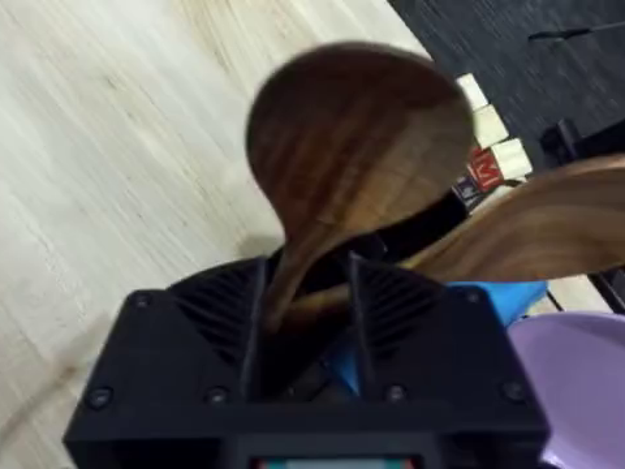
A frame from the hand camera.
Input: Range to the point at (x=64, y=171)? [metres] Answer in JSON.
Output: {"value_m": 0.334}
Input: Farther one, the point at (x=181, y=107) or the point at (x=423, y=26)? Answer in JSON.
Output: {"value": "point at (x=423, y=26)"}
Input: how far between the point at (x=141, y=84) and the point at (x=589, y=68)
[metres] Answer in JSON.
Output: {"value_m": 1.908}
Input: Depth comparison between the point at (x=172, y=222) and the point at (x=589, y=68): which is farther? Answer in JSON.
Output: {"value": "point at (x=589, y=68)"}
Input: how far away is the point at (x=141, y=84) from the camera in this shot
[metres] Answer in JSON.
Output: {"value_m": 0.365}
